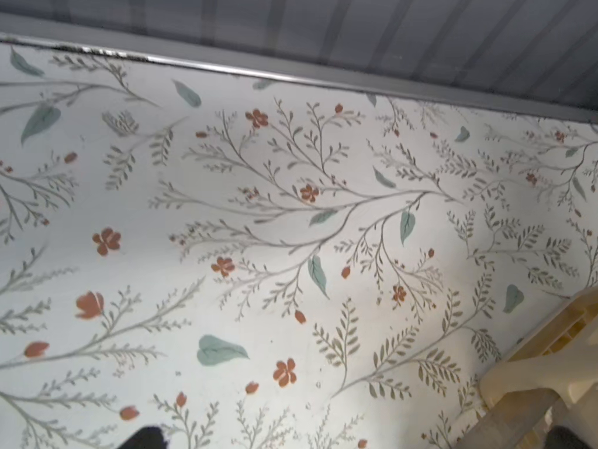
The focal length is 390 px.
Q1. Can you tell me whether the point at (590, 357) or the point at (453, 399) is closer to the camera?
A1. The point at (590, 357)

Q2. Can you tell me whether the point at (579, 196) or the point at (577, 355) is closer to the camera?
A2. The point at (577, 355)

Q3. Can you tell me whether the point at (24, 366) or the point at (410, 43) is closer to the camera?
A3. The point at (24, 366)

Q4. More than 0.5 m between the camera and the point at (8, 192)? Answer yes or no.
A4. No

